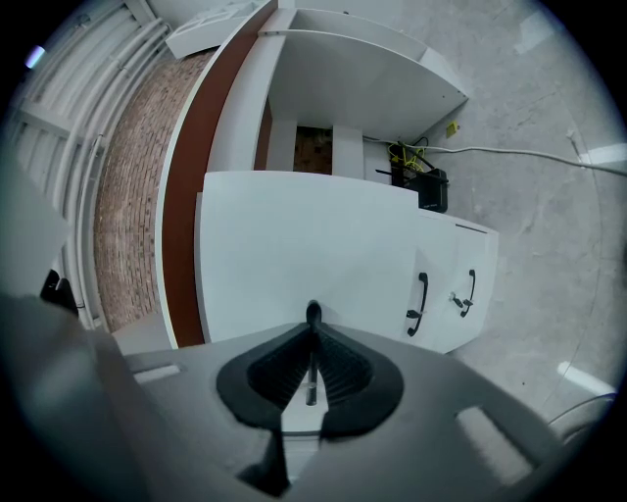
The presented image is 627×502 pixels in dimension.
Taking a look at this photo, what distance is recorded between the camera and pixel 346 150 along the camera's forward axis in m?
0.565

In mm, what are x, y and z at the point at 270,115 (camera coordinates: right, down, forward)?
(-173, -567, 476)

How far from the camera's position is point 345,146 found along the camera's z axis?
0.563m

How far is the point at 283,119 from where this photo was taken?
0.513m

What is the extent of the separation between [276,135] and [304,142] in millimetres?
140

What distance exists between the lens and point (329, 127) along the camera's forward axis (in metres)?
0.565

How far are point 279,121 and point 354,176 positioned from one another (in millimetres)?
409

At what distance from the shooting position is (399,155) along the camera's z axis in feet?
2.079

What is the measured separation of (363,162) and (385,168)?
12.4 cm

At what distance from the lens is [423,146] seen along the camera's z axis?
48.4cm

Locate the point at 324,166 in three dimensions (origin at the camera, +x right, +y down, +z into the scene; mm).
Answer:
(56, -394, 628)

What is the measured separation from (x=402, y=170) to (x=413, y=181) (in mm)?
154

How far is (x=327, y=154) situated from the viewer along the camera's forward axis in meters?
0.623

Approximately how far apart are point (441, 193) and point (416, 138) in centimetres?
35.1

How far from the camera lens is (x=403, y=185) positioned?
648 millimetres

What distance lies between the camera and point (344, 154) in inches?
22.32

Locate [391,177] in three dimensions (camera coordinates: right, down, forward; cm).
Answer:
(40.0, -37.6, 66.0)
